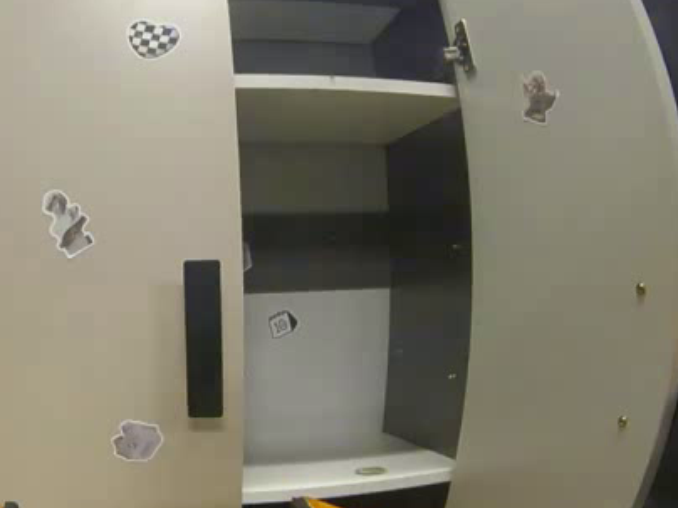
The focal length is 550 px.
1. If you measured from the camera, would the spot at (78, 98) or the spot at (462, 262) be closer?
The spot at (78, 98).
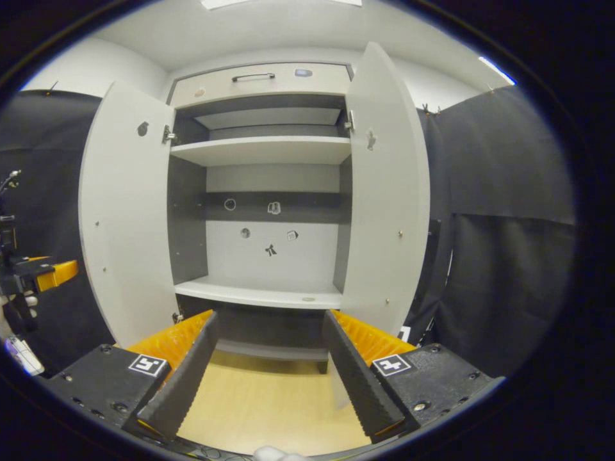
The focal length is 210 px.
2. If you measured from the camera, would the spot at (96, 185) or the spot at (428, 311) be closer?
The spot at (96, 185).
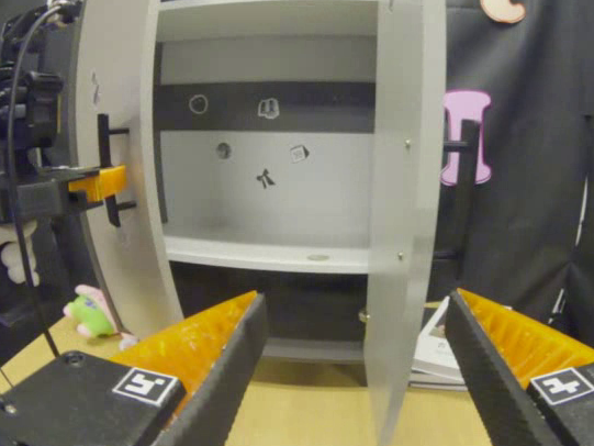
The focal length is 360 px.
3. If you measured from the camera, would the spot at (584, 357) or the spot at (273, 199) be closer?
The spot at (584, 357).
